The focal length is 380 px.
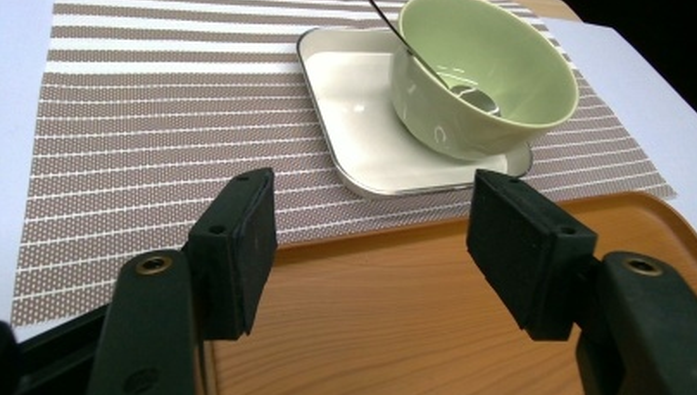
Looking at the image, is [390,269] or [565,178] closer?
[390,269]

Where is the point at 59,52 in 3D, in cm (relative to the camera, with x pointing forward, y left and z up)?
(22.4, 17.5, 8.8)

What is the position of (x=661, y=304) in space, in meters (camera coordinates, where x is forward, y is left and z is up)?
(0.059, -0.050, -0.017)

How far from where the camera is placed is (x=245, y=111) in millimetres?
244

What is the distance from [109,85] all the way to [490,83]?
0.26 metres

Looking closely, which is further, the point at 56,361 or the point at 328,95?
the point at 328,95

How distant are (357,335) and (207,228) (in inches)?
4.93

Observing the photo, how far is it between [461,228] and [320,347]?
4.31 inches

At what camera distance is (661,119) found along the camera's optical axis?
374mm

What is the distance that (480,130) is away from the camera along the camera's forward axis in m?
0.21

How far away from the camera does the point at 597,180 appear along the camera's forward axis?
295 mm

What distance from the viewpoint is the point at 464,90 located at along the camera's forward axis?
279 mm

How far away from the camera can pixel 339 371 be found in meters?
0.17

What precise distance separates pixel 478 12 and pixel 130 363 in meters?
0.29

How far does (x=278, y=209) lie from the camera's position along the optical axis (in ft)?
0.69

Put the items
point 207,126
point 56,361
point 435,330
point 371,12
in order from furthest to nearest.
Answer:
1. point 371,12
2. point 207,126
3. point 435,330
4. point 56,361

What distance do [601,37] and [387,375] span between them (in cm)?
47.4

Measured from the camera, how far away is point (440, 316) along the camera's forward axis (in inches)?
7.71

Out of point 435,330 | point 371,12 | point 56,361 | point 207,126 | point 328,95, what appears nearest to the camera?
point 56,361

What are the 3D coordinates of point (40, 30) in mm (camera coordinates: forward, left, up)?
(230, 191, 104)

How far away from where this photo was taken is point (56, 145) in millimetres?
194

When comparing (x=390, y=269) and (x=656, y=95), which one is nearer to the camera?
(x=390, y=269)

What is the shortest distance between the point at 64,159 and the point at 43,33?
0.326ft
